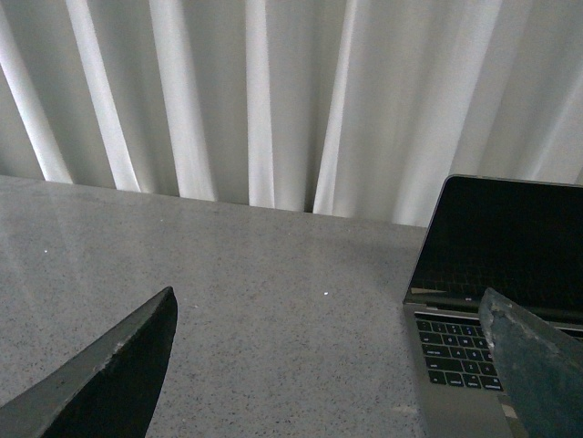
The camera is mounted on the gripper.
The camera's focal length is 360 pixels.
The camera sees the white curtain at (x=273, y=100) at a depth of 0.58 m.
The distance from the camera to point (x=193, y=56) is 0.57 m.
Seen from the camera, point (x=439, y=22) lies at a depth of 0.51 m.
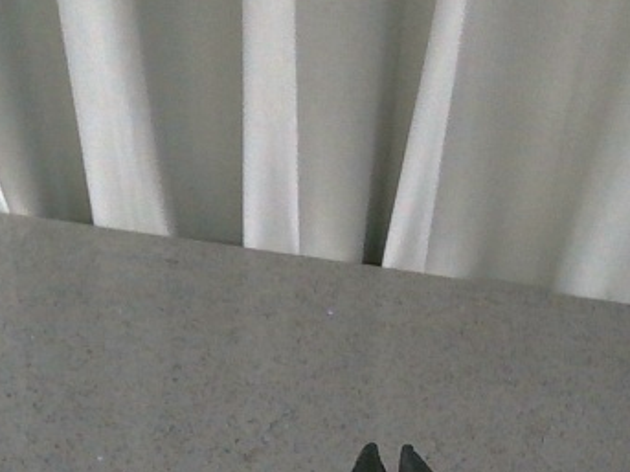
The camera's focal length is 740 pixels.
The camera sees point (x=529, y=171) at a depth of 0.61 m.
The distance from the camera to point (x=72, y=168) is 0.69 m.
Seen from the camera, point (x=572, y=382) lies at a depth of 0.53 m.
